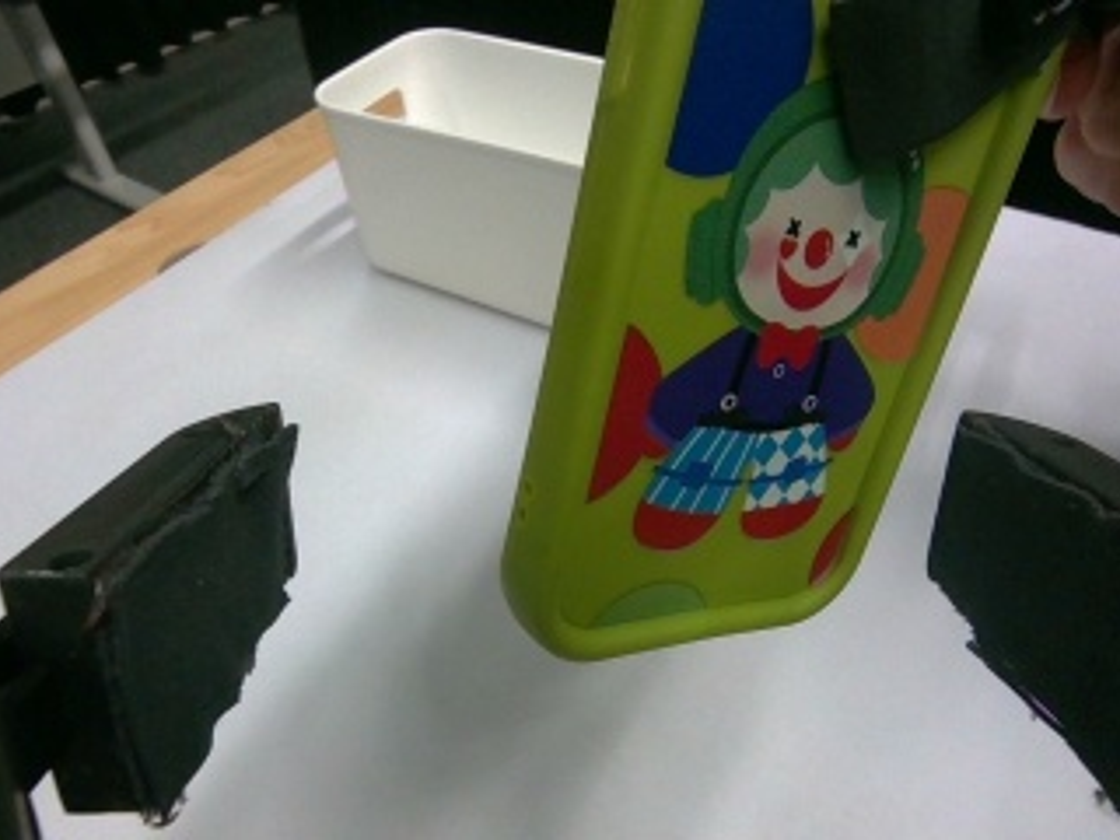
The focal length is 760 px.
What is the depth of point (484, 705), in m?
0.246
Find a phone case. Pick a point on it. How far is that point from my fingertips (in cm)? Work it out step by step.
Where the fingertips would meet: pixel (607, 471), depth ≈ 11.4 cm
Phone case: pixel (771, 267), depth ≈ 11.0 cm
Forward = object depth − fingertip depth = 11.0 − 11.4 = -0.4 cm
Right of the fingertips ≈ 2.4 cm
Down from the fingertips ≈ -3.0 cm
Straight-line distance = √(forward² + right² + down²) = √((-0.4)² + 2.4² + (-3.0)²) = 3.9 cm
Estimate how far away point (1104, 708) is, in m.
0.062
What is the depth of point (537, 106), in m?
0.386
